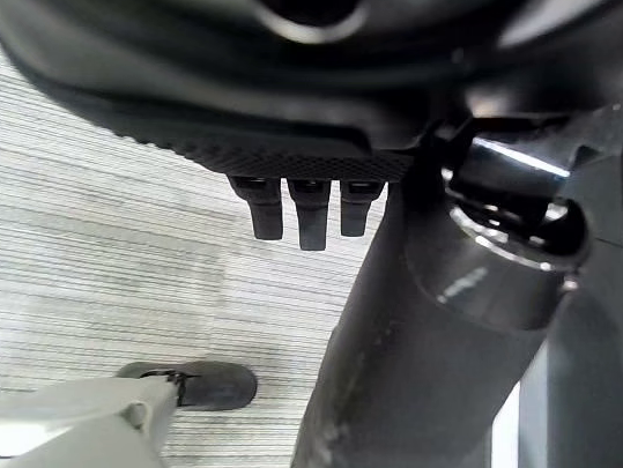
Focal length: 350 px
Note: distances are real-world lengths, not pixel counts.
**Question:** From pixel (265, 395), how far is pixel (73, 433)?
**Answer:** I get 398mm.

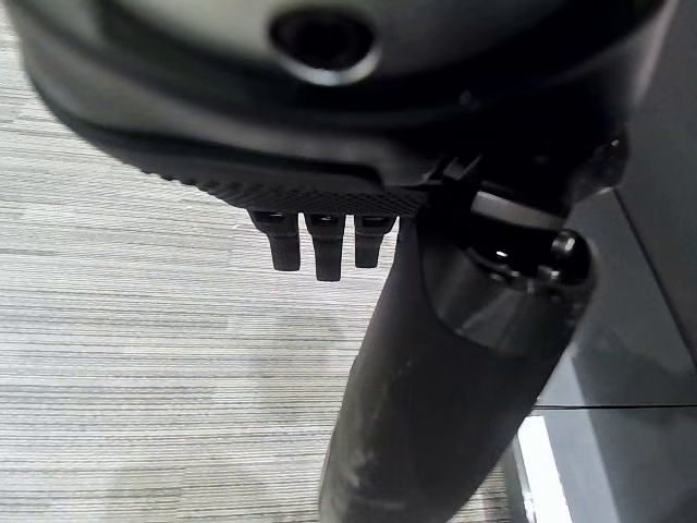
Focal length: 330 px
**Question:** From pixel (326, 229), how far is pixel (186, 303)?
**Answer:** I get 488mm.

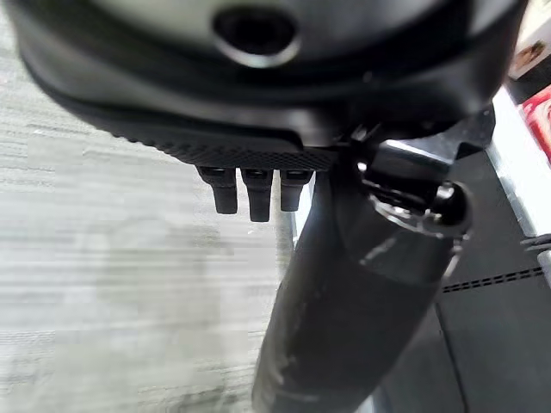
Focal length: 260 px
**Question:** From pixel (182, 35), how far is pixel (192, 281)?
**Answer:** I get 552mm.

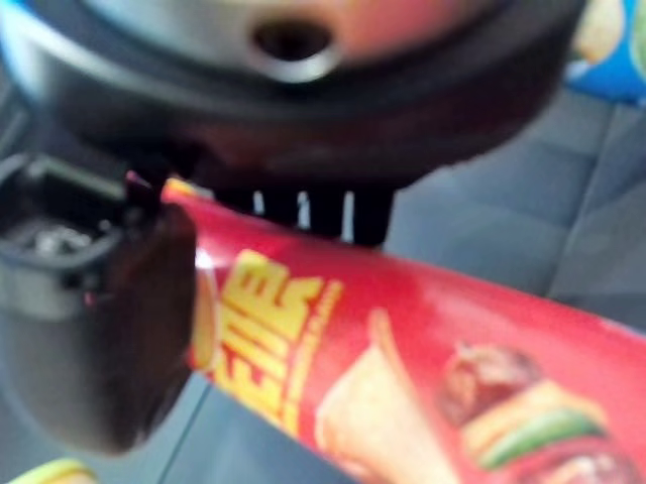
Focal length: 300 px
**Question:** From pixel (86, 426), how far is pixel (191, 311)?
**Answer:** I get 33mm.

